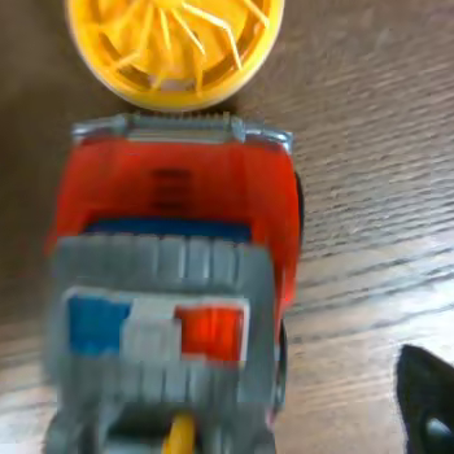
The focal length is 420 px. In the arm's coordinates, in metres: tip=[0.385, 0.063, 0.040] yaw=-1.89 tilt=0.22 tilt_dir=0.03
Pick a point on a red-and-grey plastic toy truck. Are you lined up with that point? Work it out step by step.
Red-and-grey plastic toy truck: at (171, 248)
Where the gripper would land: (177, 373)
Offset right in the picture ≈ 0.000 m
Offset up in the picture ≈ 0.034 m
Picture right, in the arm's axes = (cos(yaw), sin(yaw)) = (cos(-1.89), sin(-1.89)) = (-0.314, -0.949)
Picture up, in the arm's axes = (-sin(yaw), cos(yaw)) = (0.949, -0.314)
Move = offset right · picture right + offset up · picture up = 0.000 · (-0.314, -0.949) + 0.034 · (0.949, -0.314) = (0.032, -0.011) m
Goal = tip + move = (0.385, 0.063) + (0.032, -0.011) = (0.417, 0.052) m
Length of the move = √(0.032² + (-0.011)²) = 0.034 m
Lined up (within 0.02 m)? 0.034 ≥ 0.02, so no
